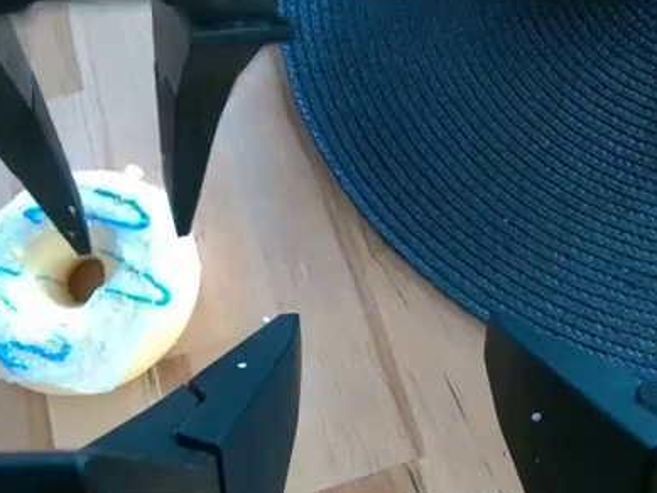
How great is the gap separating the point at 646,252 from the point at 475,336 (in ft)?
0.25

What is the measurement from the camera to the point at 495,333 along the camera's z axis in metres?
0.10

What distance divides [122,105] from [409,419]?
18.0cm

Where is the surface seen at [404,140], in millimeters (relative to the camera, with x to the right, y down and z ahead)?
(32, -45, 231)

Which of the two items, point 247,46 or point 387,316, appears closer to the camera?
point 247,46

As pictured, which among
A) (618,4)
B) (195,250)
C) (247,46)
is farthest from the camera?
(618,4)

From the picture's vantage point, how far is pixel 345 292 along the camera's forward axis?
0.22 meters

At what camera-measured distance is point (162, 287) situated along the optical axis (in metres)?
0.20

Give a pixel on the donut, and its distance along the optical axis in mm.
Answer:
[147,311], 194 mm

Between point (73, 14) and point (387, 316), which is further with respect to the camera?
point (73, 14)

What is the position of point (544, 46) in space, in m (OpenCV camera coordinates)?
(0.095, -0.088, 0.237)

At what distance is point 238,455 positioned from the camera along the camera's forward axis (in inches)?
2.63

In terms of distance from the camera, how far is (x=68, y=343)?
0.628 feet

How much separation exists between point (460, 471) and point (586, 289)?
85 millimetres

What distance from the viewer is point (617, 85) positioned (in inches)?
9.06

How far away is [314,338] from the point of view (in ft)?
0.71

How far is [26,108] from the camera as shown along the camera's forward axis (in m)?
0.14

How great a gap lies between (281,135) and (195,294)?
7.7 cm
